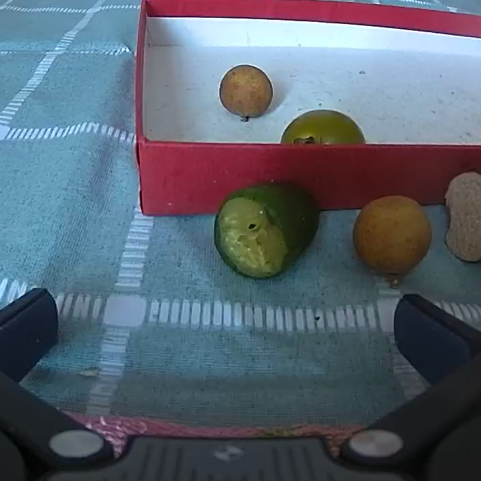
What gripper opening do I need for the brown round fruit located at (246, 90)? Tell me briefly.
2.8 centimetres or so.
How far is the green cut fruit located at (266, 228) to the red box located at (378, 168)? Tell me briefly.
Looks like 5.7 centimetres.
